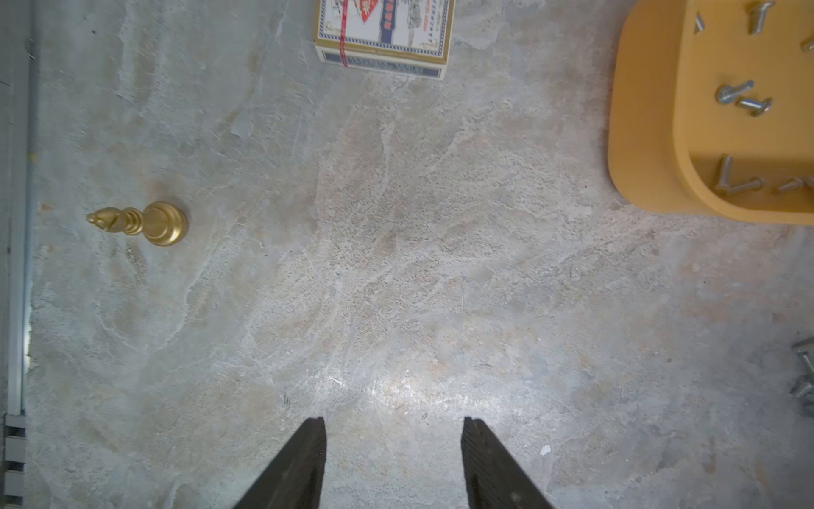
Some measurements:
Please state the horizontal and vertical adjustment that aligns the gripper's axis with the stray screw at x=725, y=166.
232 mm right, 56 mm up
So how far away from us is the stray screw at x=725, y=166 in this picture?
around 201 mm
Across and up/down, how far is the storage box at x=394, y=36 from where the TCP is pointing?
1 mm left, 128 mm up
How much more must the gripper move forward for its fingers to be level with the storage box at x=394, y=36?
around 160 mm
